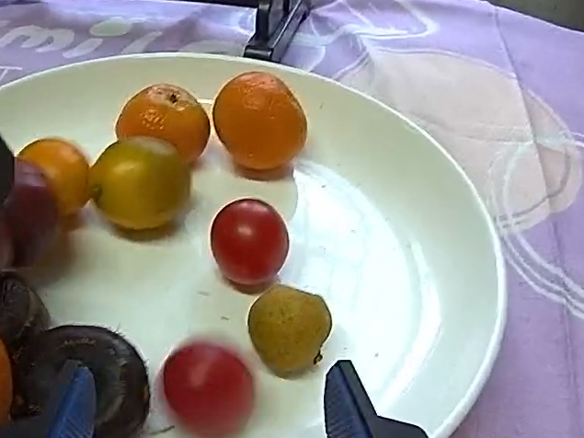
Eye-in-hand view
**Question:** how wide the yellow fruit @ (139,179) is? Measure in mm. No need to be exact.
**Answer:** About 39 mm.

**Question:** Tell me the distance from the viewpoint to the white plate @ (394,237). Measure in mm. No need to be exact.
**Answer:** About 225 mm.

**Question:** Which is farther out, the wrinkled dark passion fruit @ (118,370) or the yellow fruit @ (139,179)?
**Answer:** The yellow fruit.

